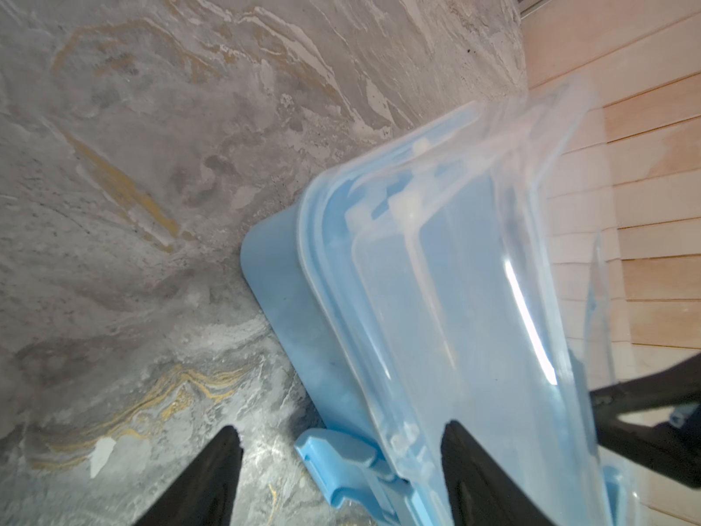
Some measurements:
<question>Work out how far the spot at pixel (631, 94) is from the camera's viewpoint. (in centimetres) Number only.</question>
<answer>48.6</answer>
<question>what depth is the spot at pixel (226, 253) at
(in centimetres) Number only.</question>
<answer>14.5</answer>
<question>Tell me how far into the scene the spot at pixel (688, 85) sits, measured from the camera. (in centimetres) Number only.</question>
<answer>44.6</answer>
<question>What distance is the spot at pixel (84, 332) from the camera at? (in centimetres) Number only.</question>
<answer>10.7</answer>
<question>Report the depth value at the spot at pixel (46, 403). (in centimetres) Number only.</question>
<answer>9.8</answer>
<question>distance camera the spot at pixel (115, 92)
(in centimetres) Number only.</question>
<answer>12.0</answer>
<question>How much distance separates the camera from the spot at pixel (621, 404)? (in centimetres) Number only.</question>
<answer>11.7</answer>
